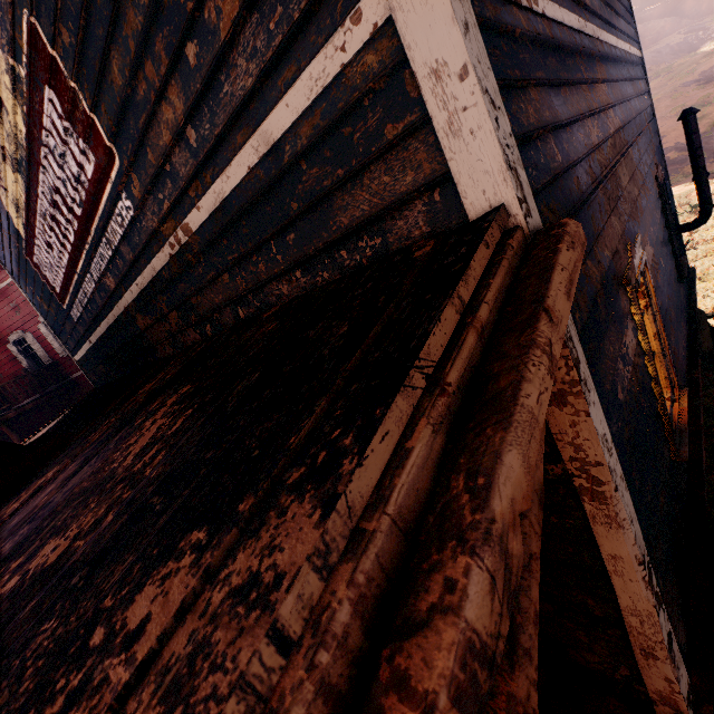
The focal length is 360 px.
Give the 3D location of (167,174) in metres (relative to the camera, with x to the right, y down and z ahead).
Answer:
(-1.30, -1.26, 2.46)

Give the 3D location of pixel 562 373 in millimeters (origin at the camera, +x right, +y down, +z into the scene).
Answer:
(852, 67, 1478)

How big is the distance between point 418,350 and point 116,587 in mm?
909

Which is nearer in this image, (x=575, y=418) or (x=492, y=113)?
(x=492, y=113)

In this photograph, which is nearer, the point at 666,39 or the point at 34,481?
the point at 34,481

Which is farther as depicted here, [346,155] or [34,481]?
[34,481]

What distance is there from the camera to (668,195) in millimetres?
6203

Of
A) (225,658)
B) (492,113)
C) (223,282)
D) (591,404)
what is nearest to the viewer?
(225,658)

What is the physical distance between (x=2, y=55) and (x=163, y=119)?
2228 mm

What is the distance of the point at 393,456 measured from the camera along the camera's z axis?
2.45ft

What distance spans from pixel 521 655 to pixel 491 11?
2.04 m

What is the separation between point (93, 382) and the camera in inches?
331

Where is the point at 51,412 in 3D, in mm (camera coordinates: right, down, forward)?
(-13021, 2357, 15234)

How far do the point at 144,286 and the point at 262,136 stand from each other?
8.32 feet

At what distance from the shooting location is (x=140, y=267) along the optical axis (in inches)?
138

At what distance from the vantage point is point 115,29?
206 cm

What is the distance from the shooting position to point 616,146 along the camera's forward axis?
123 inches

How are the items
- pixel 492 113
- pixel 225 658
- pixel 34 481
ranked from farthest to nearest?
pixel 34 481 > pixel 492 113 > pixel 225 658

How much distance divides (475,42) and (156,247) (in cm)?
286

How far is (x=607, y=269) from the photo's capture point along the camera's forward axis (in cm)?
224

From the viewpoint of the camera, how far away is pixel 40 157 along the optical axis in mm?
3584

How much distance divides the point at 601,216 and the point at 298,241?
6.22 ft

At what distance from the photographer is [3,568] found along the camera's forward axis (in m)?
1.52
